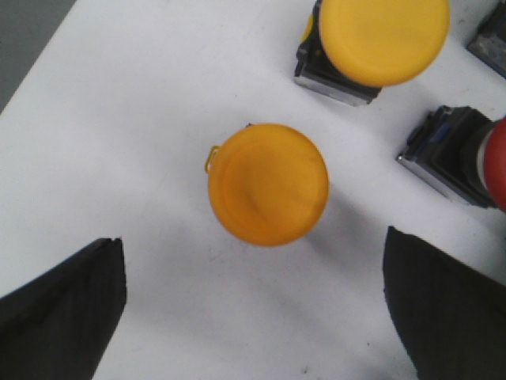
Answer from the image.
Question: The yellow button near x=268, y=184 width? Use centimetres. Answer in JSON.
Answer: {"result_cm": 3.8}

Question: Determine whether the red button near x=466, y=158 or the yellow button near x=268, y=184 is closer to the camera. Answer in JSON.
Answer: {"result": "yellow button"}

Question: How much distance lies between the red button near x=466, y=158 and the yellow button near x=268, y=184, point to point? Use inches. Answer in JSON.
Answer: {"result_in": 3.0}

